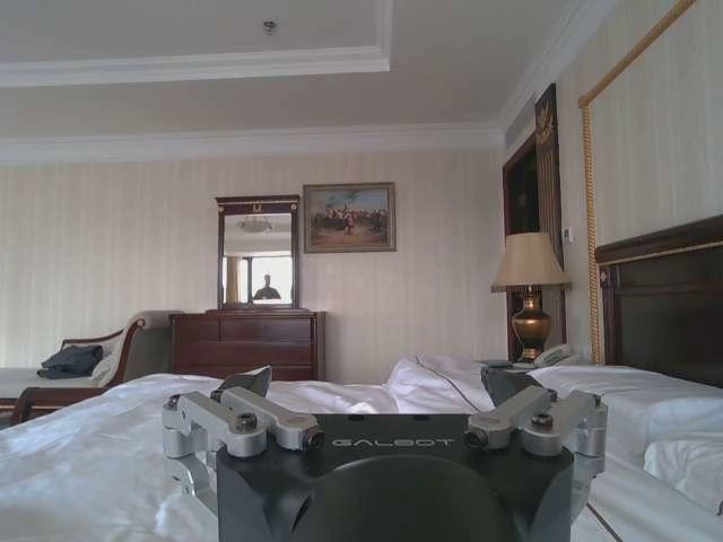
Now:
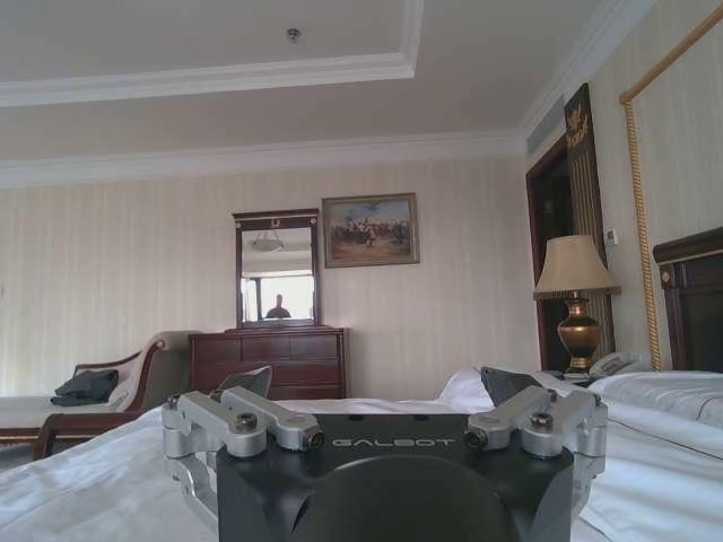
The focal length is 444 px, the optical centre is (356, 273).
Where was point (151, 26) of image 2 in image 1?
[130, 15]
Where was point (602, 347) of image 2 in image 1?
[552, 339]
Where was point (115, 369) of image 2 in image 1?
[100, 345]
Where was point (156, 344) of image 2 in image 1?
[137, 323]
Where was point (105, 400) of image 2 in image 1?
[89, 374]
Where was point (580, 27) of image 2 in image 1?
[548, 28]
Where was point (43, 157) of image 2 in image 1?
[30, 136]
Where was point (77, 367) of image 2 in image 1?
[64, 342]
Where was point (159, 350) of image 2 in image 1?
[140, 329]
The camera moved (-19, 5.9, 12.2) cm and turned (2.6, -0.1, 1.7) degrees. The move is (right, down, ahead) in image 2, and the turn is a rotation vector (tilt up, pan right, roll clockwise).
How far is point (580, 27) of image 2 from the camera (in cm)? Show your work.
Same point in image 1: (548, 28)
Lens distortion: small
Corrected for the turn = (548, 28) rotated by (-2.6, 0.1, -1.7) degrees = (537, 48)
Parallax in x = 537 - 580 = -43 px
Pixels from centre = 537 - 356 = 181 px
Depth = (focal length · move right - pixels from centre · move ahead) / parallax = (444 · (-19) - 181 · 12.2) / (-43) = (-8436 - 2208.2) / (-43) = -10644.2 / (-43) = 247.5 cm
